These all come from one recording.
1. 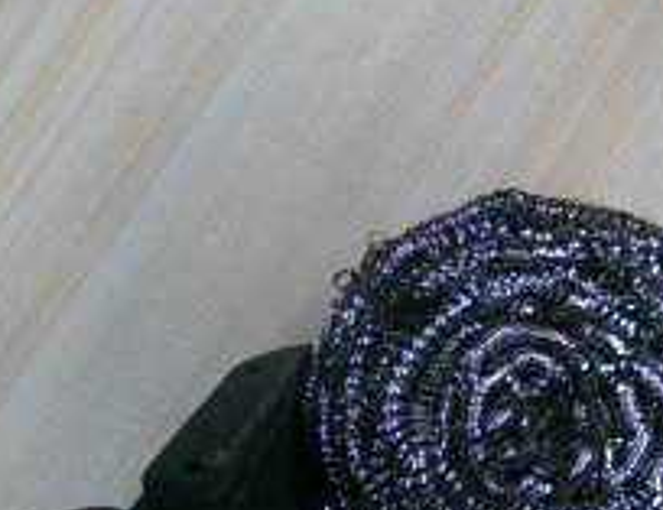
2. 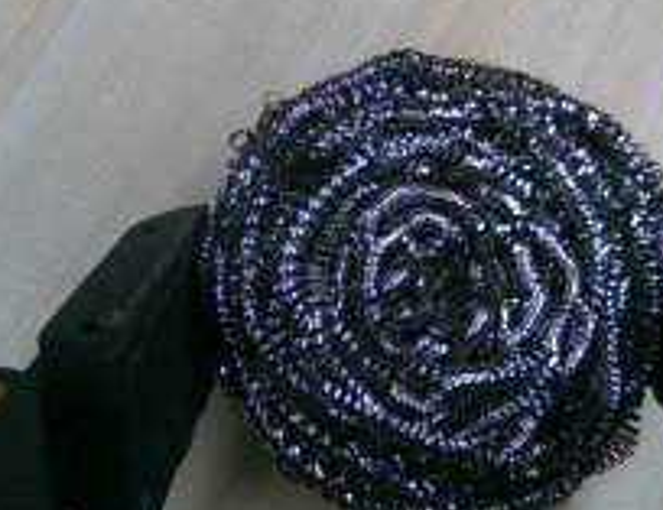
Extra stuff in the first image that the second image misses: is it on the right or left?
left

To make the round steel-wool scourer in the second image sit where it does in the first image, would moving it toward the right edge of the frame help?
yes

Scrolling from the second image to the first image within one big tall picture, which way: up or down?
up

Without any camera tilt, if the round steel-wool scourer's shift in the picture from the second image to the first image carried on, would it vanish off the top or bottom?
bottom

